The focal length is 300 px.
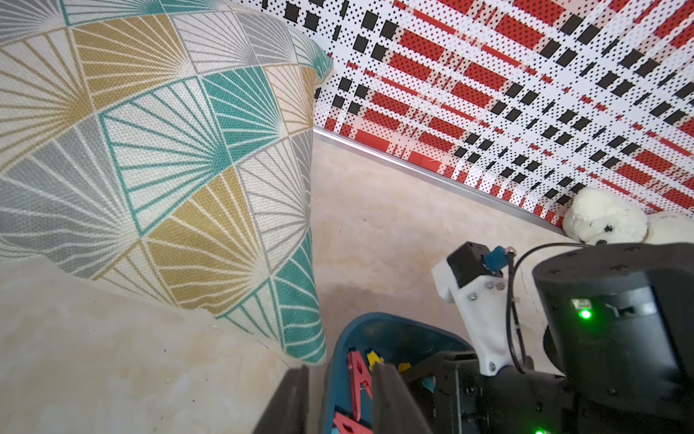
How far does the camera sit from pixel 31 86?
0.551ft

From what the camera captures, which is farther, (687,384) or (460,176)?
(460,176)

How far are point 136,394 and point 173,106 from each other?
21.5cm

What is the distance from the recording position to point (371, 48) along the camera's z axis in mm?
469

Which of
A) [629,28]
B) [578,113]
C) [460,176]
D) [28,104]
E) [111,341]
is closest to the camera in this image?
[28,104]

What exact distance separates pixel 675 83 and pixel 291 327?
650 mm

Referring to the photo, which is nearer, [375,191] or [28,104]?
[28,104]

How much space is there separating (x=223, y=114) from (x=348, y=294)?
0.237 meters

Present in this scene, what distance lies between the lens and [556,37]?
1.439ft

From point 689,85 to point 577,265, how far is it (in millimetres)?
545

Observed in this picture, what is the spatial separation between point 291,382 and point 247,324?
13.3 cm

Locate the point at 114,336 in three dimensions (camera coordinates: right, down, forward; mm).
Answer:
(-200, 96, 254)

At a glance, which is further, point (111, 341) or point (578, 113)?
point (578, 113)

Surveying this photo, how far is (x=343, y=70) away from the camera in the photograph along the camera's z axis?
1.638 ft

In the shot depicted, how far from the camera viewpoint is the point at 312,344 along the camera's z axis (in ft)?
0.709

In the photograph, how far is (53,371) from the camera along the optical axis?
0.747 feet

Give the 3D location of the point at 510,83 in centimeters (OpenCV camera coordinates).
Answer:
(26.4, -20.3, 49.5)

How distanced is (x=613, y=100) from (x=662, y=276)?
1.691 feet

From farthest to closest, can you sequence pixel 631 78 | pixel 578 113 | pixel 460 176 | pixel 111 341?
pixel 460 176 → pixel 578 113 → pixel 631 78 → pixel 111 341

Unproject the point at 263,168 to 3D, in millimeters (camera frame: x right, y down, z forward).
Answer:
(-64, -35, 228)

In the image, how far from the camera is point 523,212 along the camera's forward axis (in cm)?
66.3

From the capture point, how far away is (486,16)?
426 mm

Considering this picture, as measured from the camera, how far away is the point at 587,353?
0.486ft
